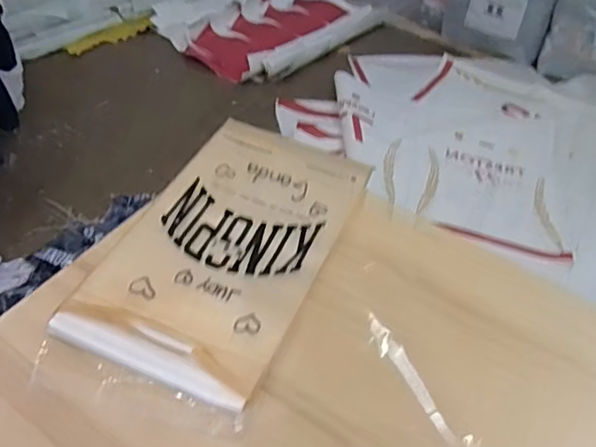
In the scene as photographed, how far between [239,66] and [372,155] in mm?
796

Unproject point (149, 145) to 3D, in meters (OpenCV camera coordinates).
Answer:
(-0.506, -0.266, 1.883)

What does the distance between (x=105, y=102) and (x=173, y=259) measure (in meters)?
1.580

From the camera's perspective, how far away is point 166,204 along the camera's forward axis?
2.302 ft

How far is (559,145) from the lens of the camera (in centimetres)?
221.6

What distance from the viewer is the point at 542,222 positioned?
186.5cm

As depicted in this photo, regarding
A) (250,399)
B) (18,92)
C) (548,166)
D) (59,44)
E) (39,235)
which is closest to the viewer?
(250,399)

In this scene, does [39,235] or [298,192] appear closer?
[298,192]

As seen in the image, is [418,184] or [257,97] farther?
[257,97]

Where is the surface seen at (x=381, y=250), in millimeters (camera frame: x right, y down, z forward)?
(101, 33, 662)

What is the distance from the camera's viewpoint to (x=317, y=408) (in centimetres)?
53.5

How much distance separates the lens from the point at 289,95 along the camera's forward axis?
2291mm

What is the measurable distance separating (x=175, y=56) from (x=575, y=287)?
1.792 metres

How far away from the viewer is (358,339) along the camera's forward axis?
1.946ft

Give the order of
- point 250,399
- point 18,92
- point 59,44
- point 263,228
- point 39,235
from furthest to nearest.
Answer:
1. point 59,44
2. point 18,92
3. point 39,235
4. point 263,228
5. point 250,399

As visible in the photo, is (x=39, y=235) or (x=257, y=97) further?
(x=257, y=97)

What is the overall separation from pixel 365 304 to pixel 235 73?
6.179ft

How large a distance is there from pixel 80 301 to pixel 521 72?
249.8 cm

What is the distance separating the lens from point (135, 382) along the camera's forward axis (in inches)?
21.47

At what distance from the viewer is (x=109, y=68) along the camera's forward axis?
89.85 inches

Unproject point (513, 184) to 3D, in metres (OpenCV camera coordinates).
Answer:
(0.795, -0.142, 2.009)

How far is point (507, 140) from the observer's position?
2210 mm

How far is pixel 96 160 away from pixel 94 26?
93.1 cm
